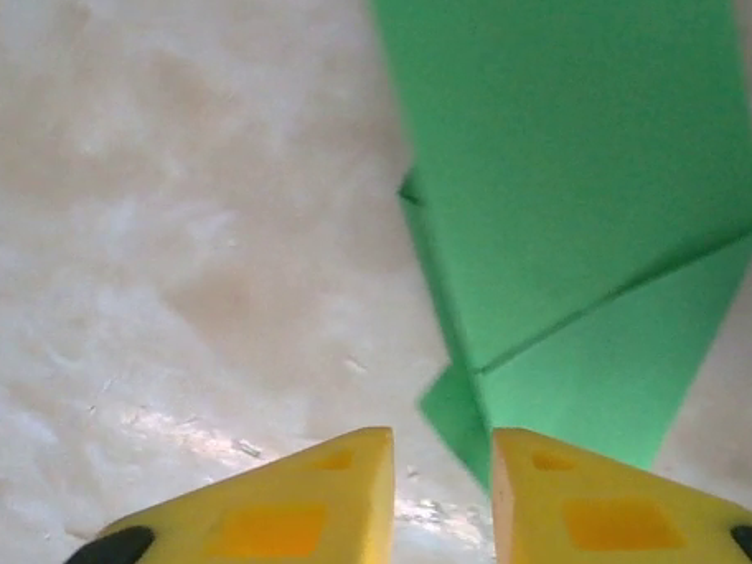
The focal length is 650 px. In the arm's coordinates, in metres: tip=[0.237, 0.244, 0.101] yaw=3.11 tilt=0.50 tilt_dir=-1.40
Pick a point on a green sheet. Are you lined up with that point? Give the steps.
Green sheet: pixel (584, 208)
Where the gripper would land: (470, 374)
Offset right in the picture: about 0.028 m
Offset up in the picture: about 0.039 m
Picture right, in the arm's axes = (cos(yaw), sin(yaw)) = (cos(3.11), sin(3.11)) = (-1.000, 0.032)
Picture up, in the arm's axes = (-sin(yaw), cos(yaw)) = (-0.032, -1.000)
Move = offset right * picture right + offset up * picture up = 0.028 * (-1.000, 0.032) + 0.039 * (-0.032, -1.000) = (-0.029, -0.038) m
Target = tip + move = (0.237, 0.244) + (-0.029, -0.038) = (0.208, 0.206) m
Length of the move = sqrt((-0.029)^2 + (-0.038)^2) = 0.048 m
Lined up (within 0.02 m)? 0.048 >= 0.02, so no
